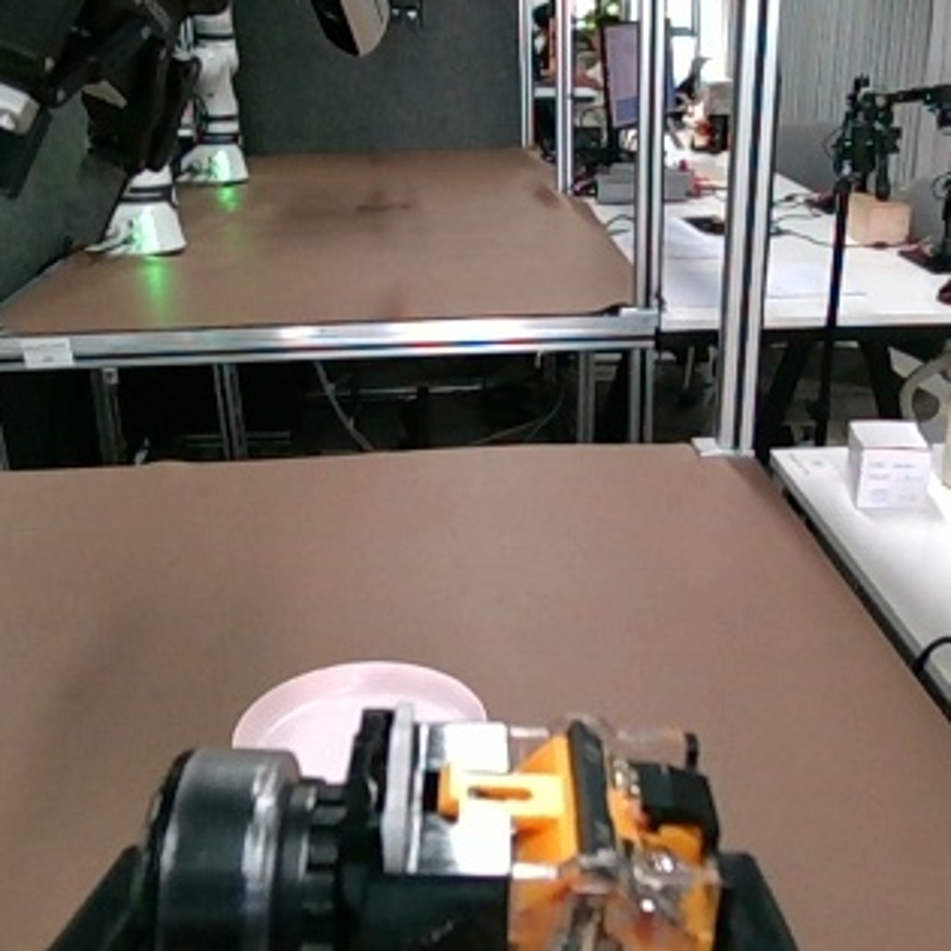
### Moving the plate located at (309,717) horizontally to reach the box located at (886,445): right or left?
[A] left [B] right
B

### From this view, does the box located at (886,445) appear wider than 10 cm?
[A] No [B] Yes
A

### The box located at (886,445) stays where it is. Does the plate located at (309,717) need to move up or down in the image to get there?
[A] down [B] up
B

